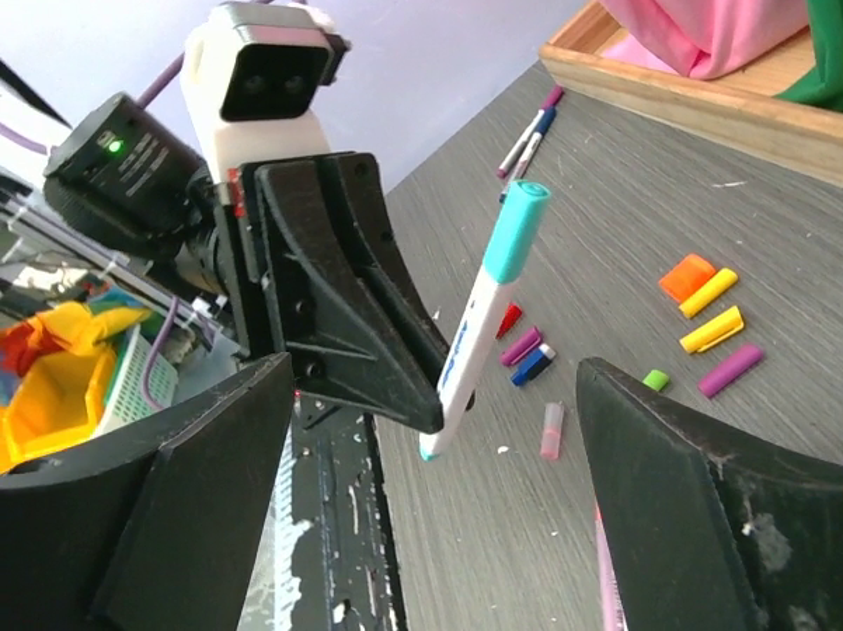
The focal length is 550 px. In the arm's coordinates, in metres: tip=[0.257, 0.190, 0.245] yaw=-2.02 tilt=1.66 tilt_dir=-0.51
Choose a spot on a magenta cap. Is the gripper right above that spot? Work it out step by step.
Magenta cap: at (749, 354)
Where the gripper would land: (700, 601)
Gap right in the picture ≈ 0.075 m
Gap up in the picture ≈ 0.121 m
Picture right, in the arm's axes = (cos(yaw), sin(yaw)) = (cos(-2.02), sin(-2.02)) = (-0.434, -0.901)
Picture up, in the arm's axes = (-sin(yaw), cos(yaw)) = (0.901, -0.434)
Move = gap right * picture right + gap up * picture up = 0.075 * (-0.434, -0.901) + 0.121 * (0.901, -0.434) = (0.076, -0.120) m
New position = tip + move = (0.257, 0.190) + (0.076, -0.120) = (0.333, 0.070) m
Distance to move = sqrt(0.076^2 + (-0.120)^2) = 0.142 m
Lined up (within 0.02 m)? 0.142 >= 0.02, so no
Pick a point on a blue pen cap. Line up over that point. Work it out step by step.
Blue pen cap: at (525, 204)
Where the gripper would land: (700, 601)
Gap right in the picture ≈ 0.038 m (measured parallel to the ground, though from here the point appears left of the landing spot)
Gap up in the picture ≈ 0.033 m
Picture right, in the arm's axes = (cos(yaw), sin(yaw)) = (cos(-2.02), sin(-2.02)) = (-0.434, -0.901)
Picture up, in the arm's axes = (-sin(yaw), cos(yaw)) = (0.901, -0.434)
Move = gap right * picture right + gap up * picture up = 0.038 * (-0.434, -0.901) + 0.033 * (0.901, -0.434) = (0.013, -0.049) m
New position = tip + move = (0.257, 0.190) + (0.013, -0.049) = (0.270, 0.141) m
Distance to move = sqrt(0.013^2 + (-0.049)^2) = 0.051 m
Lined up before the move (within 0.02 m)? 0.051 >= 0.02, so no
